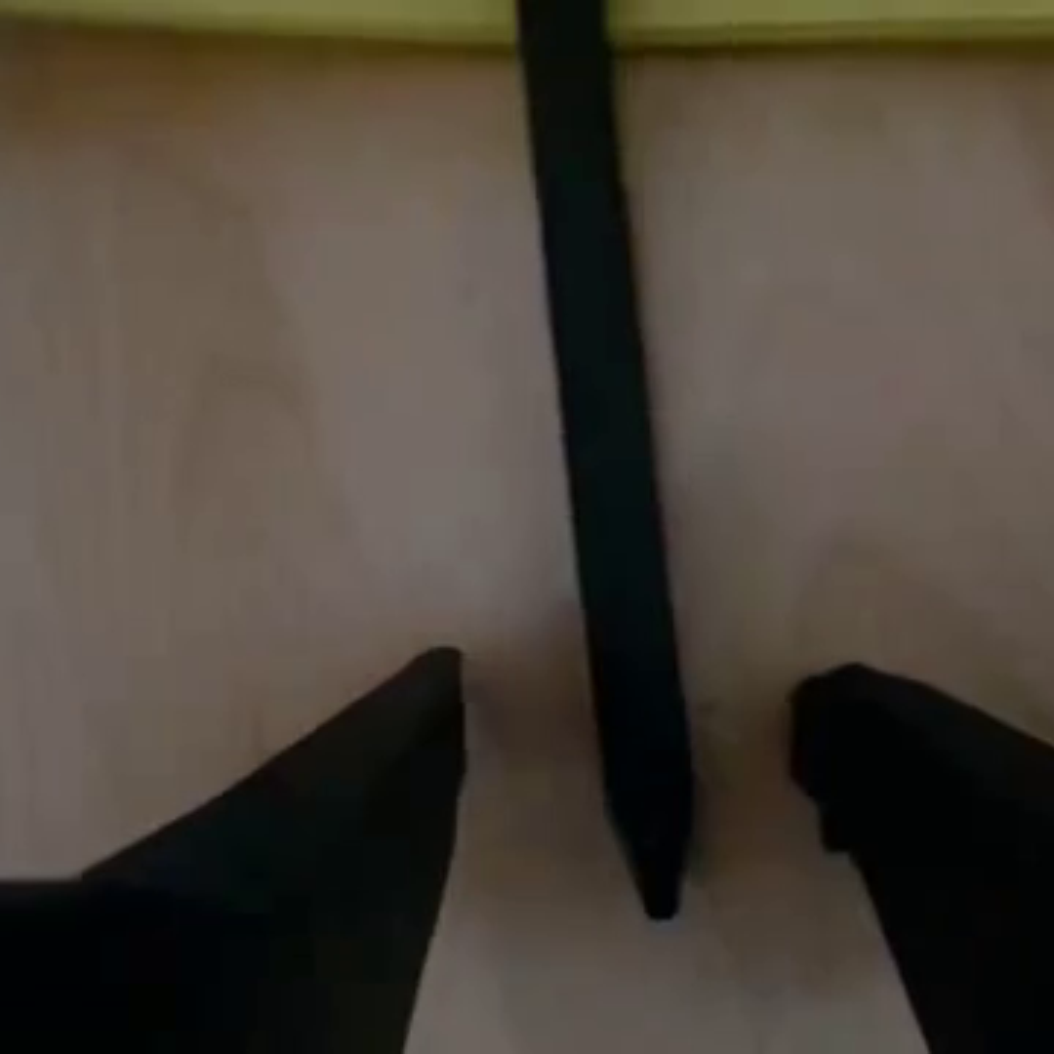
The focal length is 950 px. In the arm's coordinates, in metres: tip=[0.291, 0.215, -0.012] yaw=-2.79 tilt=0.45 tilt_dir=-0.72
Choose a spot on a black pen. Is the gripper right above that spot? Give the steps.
Black pen: at (604, 440)
Going straight down, the gripper lands at: (646, 692)
Error right in the picture ~ -0.003 m
Error up in the picture ~ 0.028 m
Picture right, in the arm's axes = (cos(yaw), sin(yaw)) = (cos(-2.79), sin(-2.79)) = (-0.939, -0.344)
Picture up, in the arm's axes = (-sin(yaw), cos(yaw)) = (0.344, -0.939)
Move = error right * picture right + error up * picture up = -0.003 * (-0.939, -0.344) + 0.028 * (0.344, -0.939) = (0.012, -0.025) m
Goal = tip + move = (0.291, 0.215) + (0.012, -0.025) = (0.303, 0.190) m
Length of the move = sqrt(0.012**2 + (-0.025)**2) = 0.028 m
Lined up (within 0.02 m)? 0.028 >= 0.02, so no
